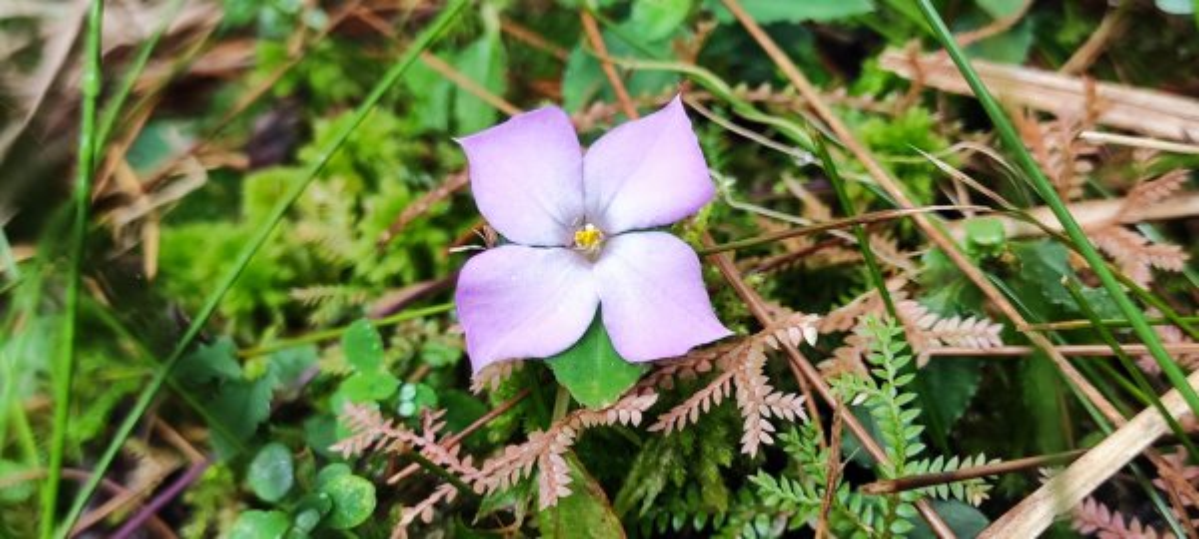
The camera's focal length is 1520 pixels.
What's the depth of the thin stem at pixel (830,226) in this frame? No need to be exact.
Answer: 15 centimeters
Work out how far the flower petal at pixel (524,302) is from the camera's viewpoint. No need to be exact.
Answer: 15 centimeters
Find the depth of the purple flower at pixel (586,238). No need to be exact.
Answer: 15 centimeters
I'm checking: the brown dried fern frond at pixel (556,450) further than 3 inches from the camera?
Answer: yes
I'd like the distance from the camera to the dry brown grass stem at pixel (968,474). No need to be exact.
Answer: 14 centimeters
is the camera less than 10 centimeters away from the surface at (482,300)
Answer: no
